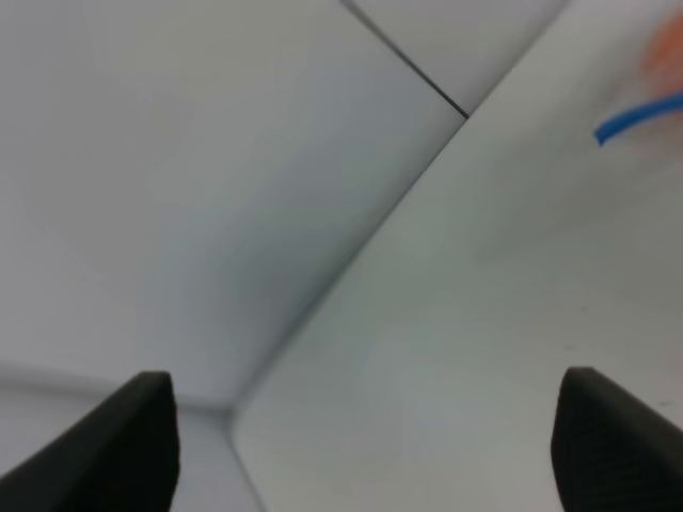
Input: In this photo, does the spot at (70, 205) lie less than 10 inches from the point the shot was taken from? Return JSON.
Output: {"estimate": false}
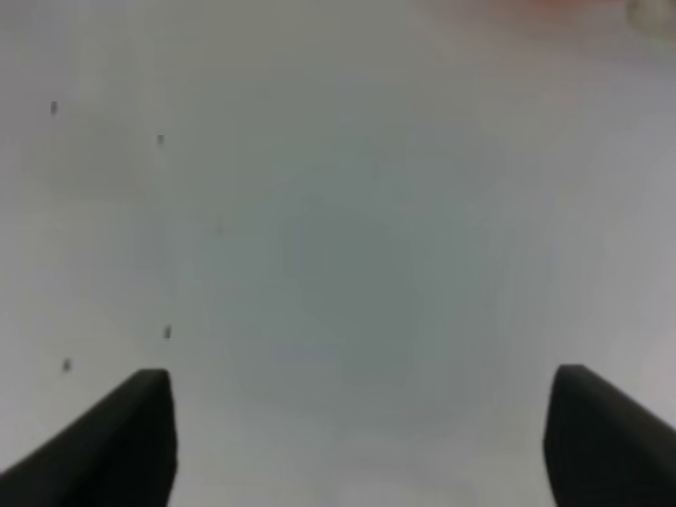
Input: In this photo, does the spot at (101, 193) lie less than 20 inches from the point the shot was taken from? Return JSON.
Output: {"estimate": true}
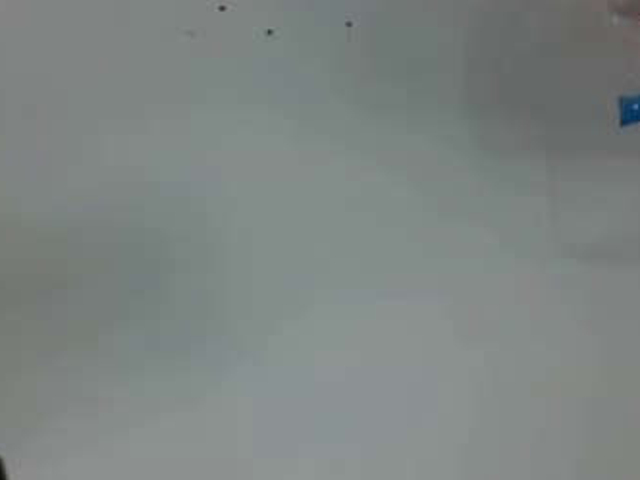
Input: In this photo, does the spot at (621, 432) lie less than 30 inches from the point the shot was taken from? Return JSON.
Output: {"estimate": true}
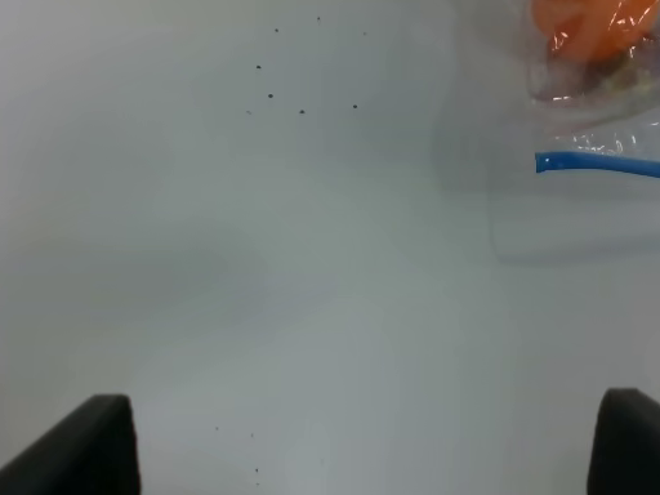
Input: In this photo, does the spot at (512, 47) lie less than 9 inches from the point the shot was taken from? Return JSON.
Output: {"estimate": false}
